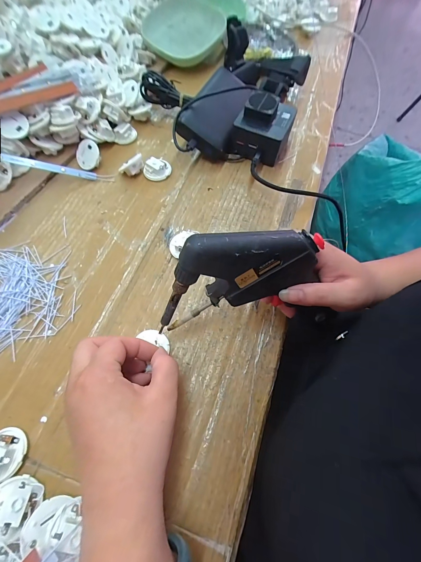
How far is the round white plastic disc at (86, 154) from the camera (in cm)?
36.0
